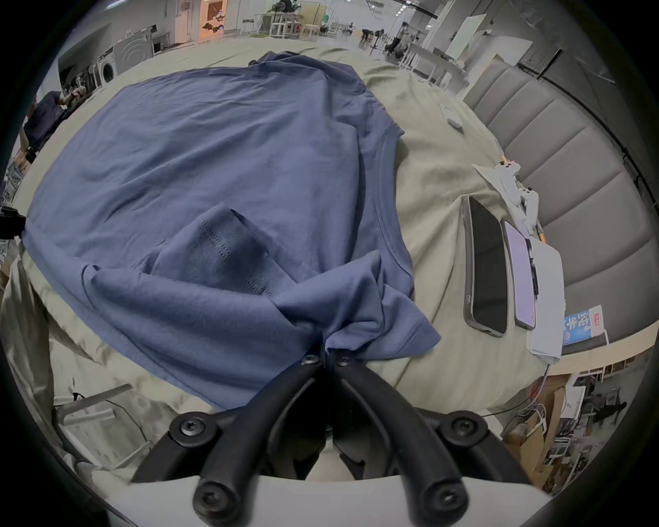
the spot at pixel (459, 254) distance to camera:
16.6 cm
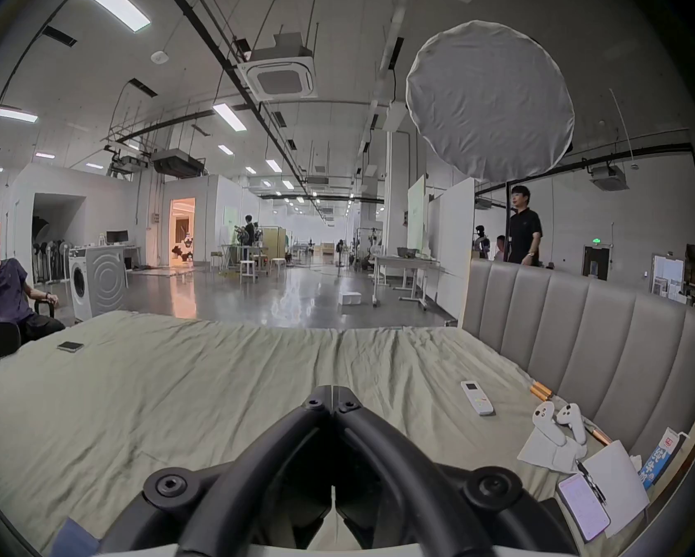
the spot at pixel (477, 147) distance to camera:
95.1 cm
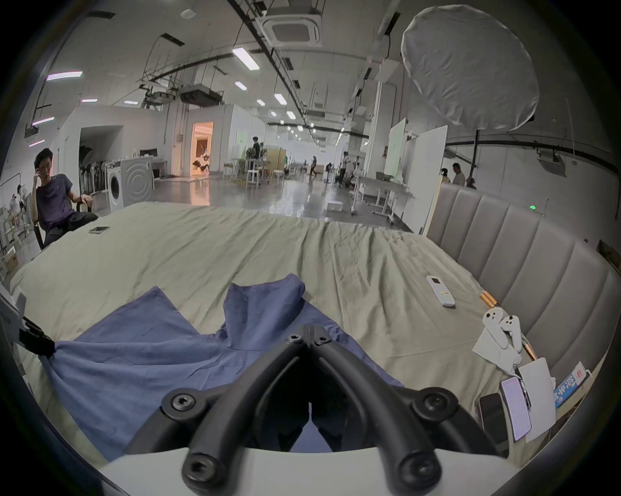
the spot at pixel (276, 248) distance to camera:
57.7 cm
